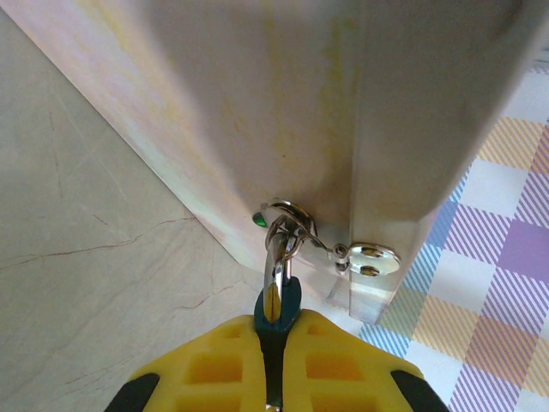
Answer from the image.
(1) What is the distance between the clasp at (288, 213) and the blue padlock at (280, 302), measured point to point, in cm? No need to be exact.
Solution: 2 centimeters
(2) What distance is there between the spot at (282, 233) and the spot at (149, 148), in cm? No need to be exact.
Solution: 5 centimeters
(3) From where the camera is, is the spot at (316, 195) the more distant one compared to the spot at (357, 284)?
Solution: no
